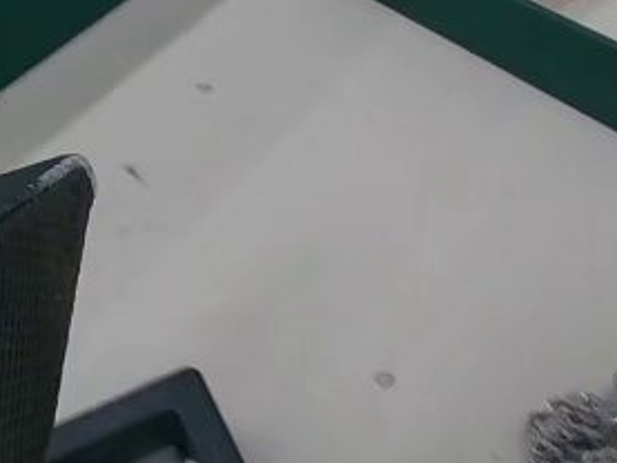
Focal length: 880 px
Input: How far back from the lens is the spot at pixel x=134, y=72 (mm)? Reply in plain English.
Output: From where the picture was taken, the spot at pixel x=134, y=72 is about 241 mm away.
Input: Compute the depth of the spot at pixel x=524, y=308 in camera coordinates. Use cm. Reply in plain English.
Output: Looking through the camera, the spot at pixel x=524, y=308 is about 18.2 cm away.
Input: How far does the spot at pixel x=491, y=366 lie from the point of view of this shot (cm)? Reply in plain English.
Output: Seen from the camera, the spot at pixel x=491, y=366 lies at a depth of 17.3 cm.
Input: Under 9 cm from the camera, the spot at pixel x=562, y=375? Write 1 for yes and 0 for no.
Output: 0
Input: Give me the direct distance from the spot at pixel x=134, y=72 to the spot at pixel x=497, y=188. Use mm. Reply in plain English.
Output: The spot at pixel x=134, y=72 and the spot at pixel x=497, y=188 are 105 mm apart.
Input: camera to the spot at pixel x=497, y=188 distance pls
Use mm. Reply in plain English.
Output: The spot at pixel x=497, y=188 lies at roughly 206 mm from the camera.
